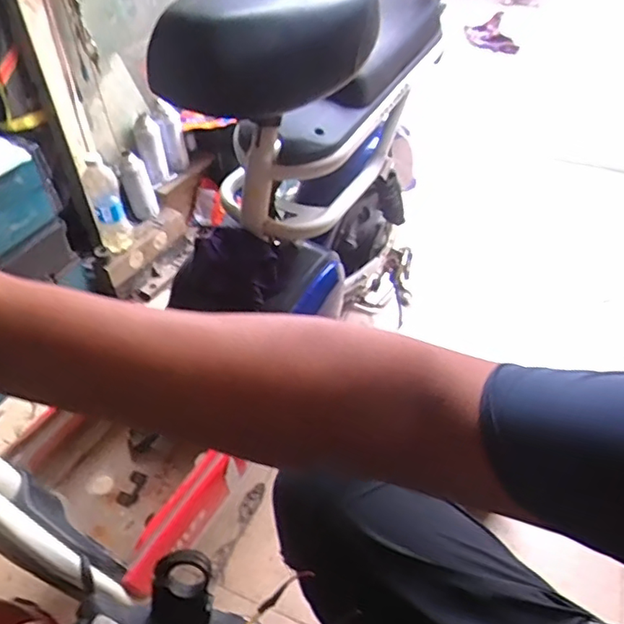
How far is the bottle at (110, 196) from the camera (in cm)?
120.8
